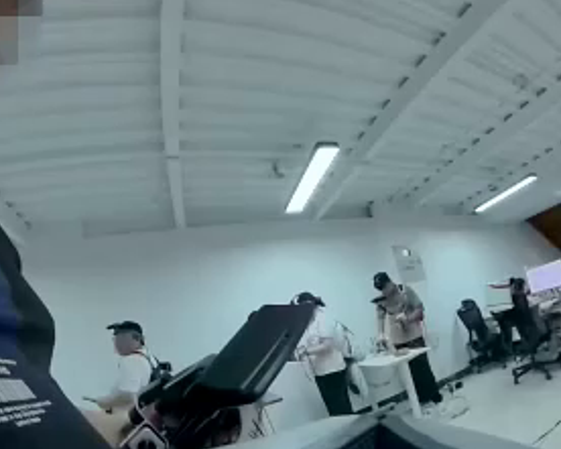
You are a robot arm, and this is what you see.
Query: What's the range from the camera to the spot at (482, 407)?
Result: 2.12 m
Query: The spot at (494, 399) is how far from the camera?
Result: 2.17 m
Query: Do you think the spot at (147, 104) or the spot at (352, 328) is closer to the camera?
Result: The spot at (147, 104)
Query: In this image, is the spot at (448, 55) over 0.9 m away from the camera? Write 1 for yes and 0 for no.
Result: 1
